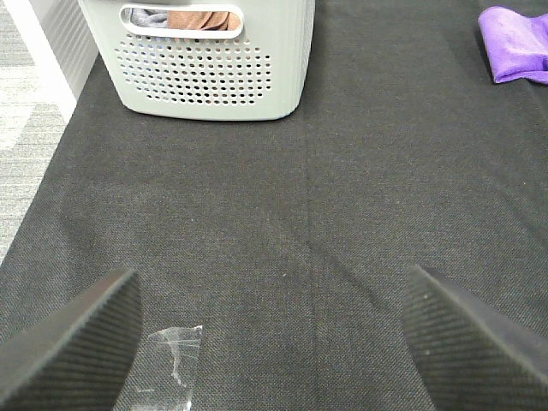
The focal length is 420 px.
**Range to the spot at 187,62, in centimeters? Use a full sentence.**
The distance from the camera to the spot at 187,62 is 44.9 centimeters.

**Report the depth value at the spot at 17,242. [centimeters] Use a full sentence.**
The spot at 17,242 lies at roughly 41.2 centimeters from the camera.

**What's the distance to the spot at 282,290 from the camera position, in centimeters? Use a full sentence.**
The spot at 282,290 lies at roughly 37.8 centimeters from the camera.

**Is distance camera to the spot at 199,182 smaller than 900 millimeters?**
Yes.

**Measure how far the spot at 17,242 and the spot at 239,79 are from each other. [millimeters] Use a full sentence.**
In the real scene, the spot at 17,242 and the spot at 239,79 are separated by 276 millimeters, point to point.

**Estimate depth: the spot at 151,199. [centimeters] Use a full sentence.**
The distance from the camera to the spot at 151,199 is 44.5 centimeters.

